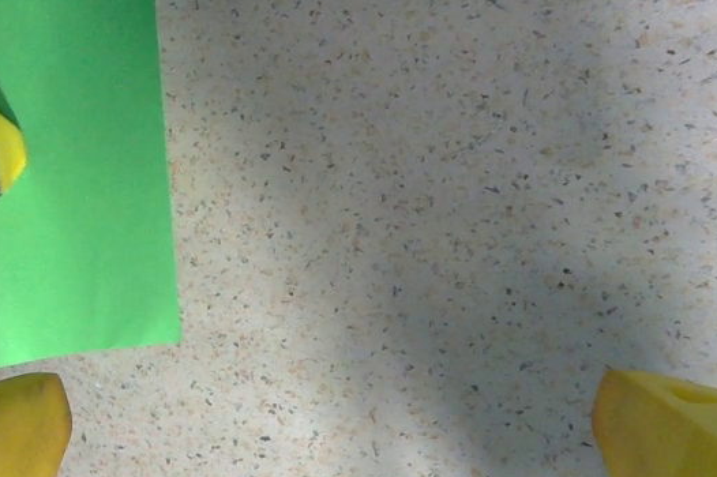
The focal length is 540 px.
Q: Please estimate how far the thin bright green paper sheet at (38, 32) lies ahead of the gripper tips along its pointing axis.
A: 0.170 metres
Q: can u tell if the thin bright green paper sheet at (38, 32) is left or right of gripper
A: Left
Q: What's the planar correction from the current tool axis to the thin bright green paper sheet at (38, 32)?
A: Left by 0.125 metres / up by 0.037 metres
